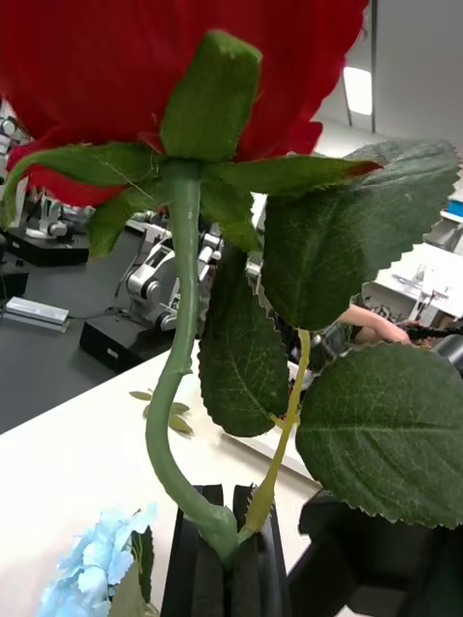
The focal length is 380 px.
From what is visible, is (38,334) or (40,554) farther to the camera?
(38,334)

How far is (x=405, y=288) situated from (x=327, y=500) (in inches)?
117.10

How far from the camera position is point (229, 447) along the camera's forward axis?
712mm

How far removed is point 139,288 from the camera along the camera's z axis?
84.04 inches

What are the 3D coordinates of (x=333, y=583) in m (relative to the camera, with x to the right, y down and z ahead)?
(0.053, 0.140, 0.190)

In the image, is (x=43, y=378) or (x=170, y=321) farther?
(x=170, y=321)

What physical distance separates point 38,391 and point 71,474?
1.482 metres

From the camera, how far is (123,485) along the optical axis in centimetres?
54.6

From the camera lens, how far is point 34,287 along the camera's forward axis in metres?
2.935

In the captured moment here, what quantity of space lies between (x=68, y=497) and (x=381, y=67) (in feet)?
14.903

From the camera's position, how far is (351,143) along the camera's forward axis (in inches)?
205.46

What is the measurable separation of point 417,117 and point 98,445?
5100mm

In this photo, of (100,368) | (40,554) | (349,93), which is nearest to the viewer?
(40,554)

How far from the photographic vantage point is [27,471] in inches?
20.07

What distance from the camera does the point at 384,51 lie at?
3479 millimetres

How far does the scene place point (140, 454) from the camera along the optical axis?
2.022 ft

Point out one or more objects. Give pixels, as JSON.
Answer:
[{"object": "rose", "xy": [184, 58]}]

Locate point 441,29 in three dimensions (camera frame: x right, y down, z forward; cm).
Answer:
(164.2, -217.1, 290.2)
